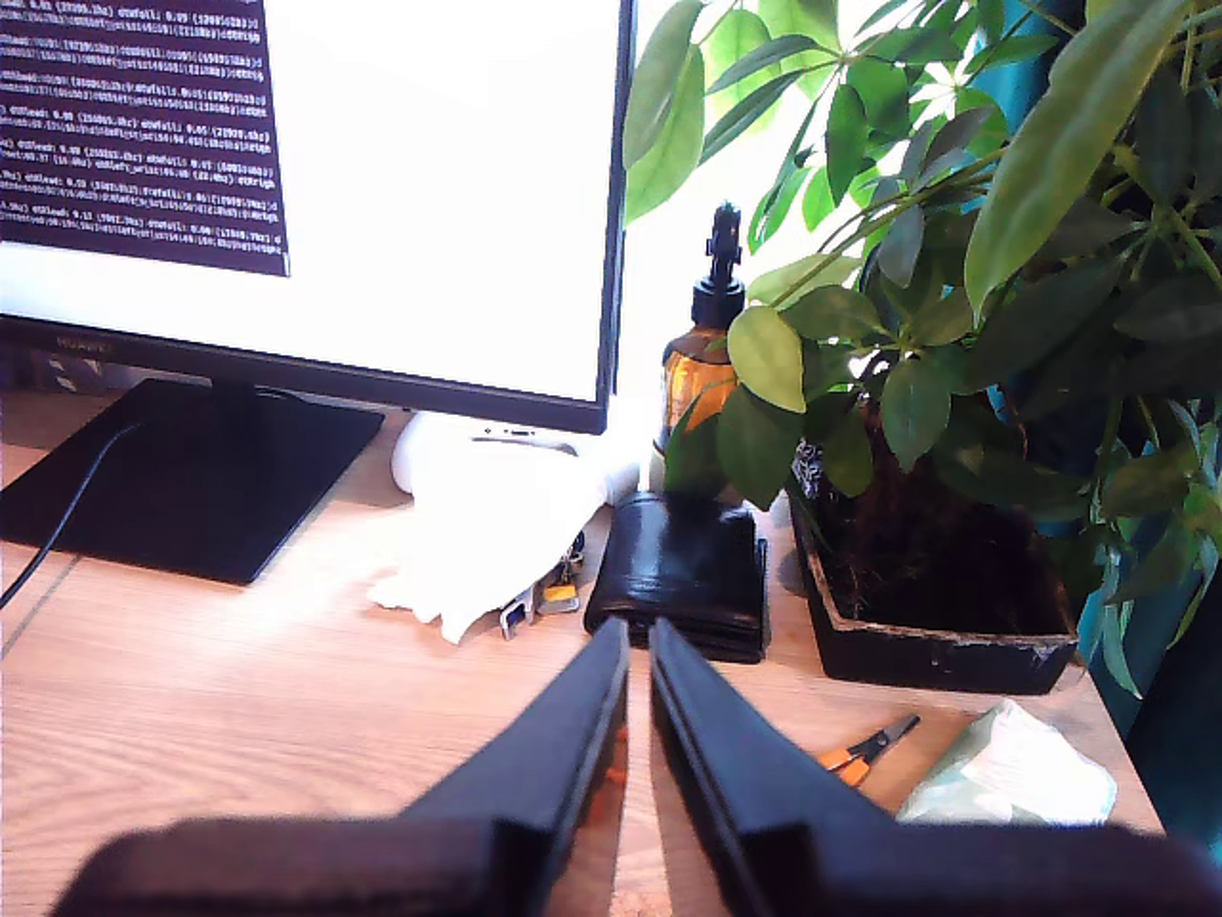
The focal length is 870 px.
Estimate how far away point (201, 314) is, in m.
0.437
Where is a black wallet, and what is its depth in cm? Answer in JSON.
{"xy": [684, 558], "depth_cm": 48.5}
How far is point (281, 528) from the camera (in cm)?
52.0
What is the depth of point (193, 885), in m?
0.052
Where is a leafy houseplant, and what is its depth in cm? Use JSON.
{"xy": [1058, 300], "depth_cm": 32.6}
